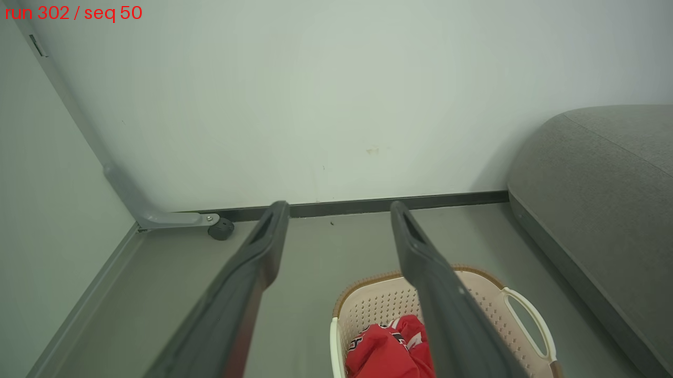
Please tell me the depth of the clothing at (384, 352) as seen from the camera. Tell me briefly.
Roughly 0.371 m from the viewpoint.

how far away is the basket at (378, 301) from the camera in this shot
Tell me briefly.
Depth: 0.461 m.

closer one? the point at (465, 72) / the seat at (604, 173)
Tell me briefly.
It looks like the seat at (604, 173) is nearer.

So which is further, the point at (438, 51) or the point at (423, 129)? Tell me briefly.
The point at (423, 129).

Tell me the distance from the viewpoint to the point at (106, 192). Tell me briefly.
I'd estimate 0.560 m.

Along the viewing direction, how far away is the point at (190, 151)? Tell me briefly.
Looks like 0.599 m.

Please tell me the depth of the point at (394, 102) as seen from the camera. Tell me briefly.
Close to 0.566 m.

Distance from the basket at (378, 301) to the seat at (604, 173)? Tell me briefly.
Roughly 0.465 m in a straight line.

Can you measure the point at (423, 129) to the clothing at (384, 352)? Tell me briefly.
Straight line: 0.486 m.

